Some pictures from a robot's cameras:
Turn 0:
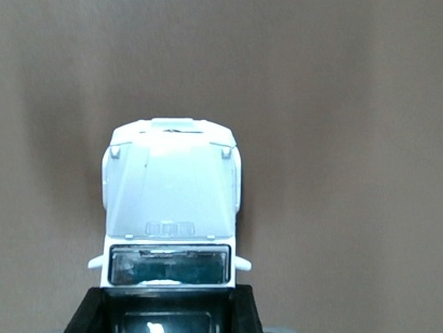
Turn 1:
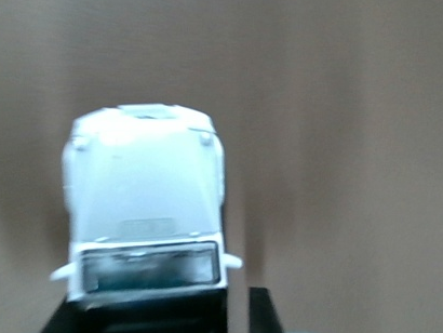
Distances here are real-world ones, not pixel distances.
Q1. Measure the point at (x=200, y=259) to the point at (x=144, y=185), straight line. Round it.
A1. The distance is about 3 cm.

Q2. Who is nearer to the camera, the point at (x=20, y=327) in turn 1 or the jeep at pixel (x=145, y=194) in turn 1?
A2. The jeep at pixel (x=145, y=194) in turn 1 is nearer.

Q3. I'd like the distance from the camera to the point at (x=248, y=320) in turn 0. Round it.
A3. It's roughly 13 cm from the lens.

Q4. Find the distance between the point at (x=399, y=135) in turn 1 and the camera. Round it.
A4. The depth is 17 cm.

